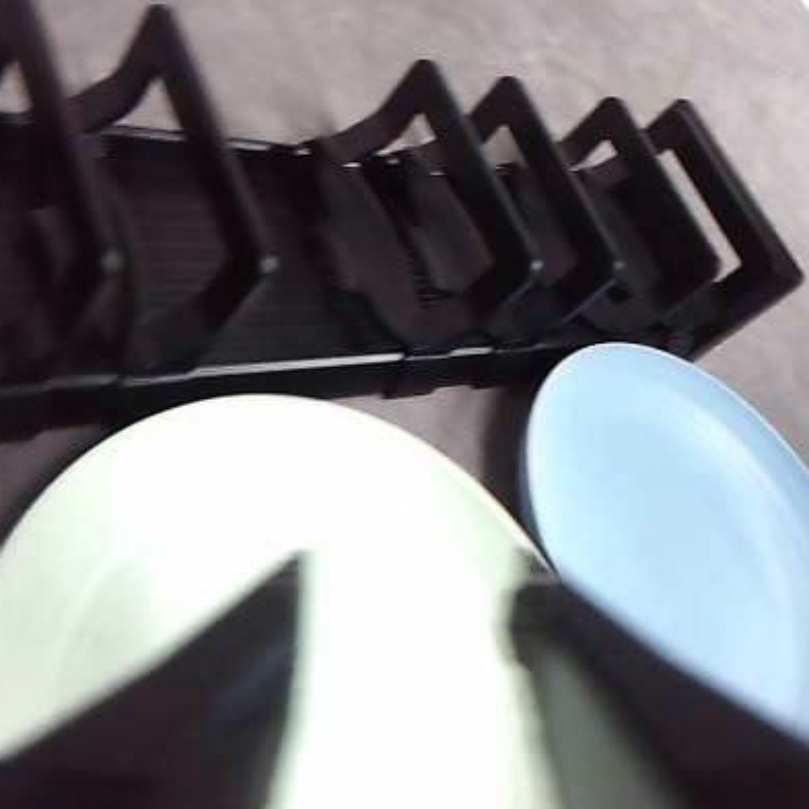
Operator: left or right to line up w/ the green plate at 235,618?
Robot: left
